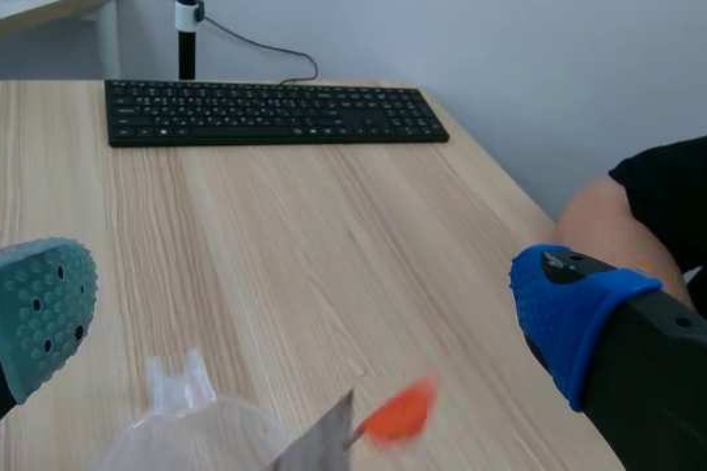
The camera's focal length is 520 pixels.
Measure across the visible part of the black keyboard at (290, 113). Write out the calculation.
True size ≈ 41.1 cm
Edge pixels: (108, 113), (434, 113)
Apparent size = 434 − 108 = 326 px
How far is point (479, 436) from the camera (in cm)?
37.7
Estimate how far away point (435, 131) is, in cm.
68.1
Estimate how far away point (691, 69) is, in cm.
63.6
